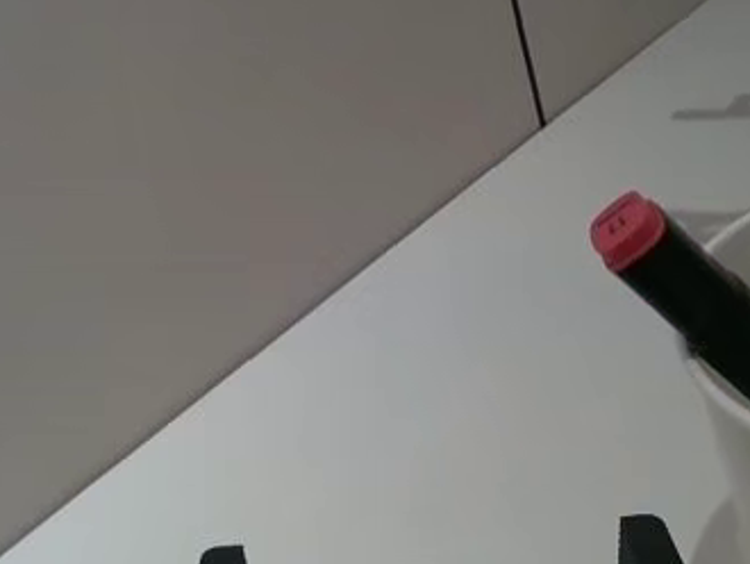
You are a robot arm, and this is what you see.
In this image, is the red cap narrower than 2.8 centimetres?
Yes

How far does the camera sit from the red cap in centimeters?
16.3 centimetres or so.

